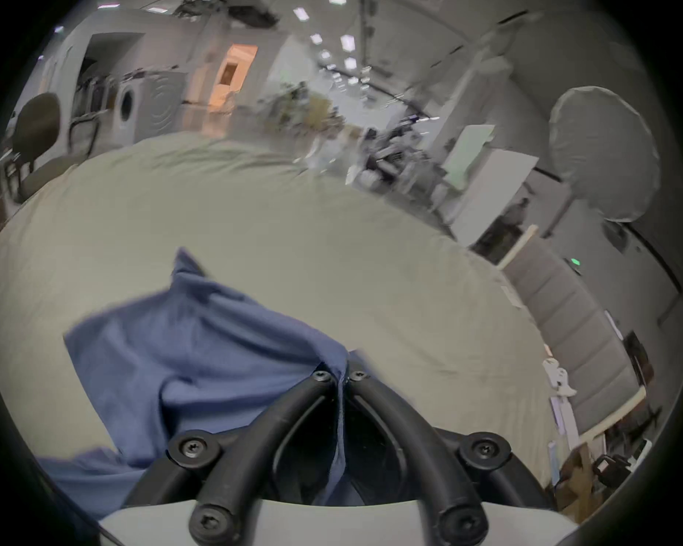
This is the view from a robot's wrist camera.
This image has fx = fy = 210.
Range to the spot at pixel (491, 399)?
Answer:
The distance from the camera to the spot at pixel (491, 399) comes out to 33.0 centimetres.
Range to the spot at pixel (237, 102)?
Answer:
The distance from the camera to the spot at pixel (237, 102) comes out to 433.0 centimetres.
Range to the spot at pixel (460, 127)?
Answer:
The distance from the camera to the spot at pixel (460, 127) comes out to 421.4 centimetres.
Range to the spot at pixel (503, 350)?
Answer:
The distance from the camera to the spot at pixel (503, 350) comes out to 51.3 centimetres.
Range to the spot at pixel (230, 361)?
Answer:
The distance from the camera to the spot at pixel (230, 361) comes out to 17.5 centimetres.
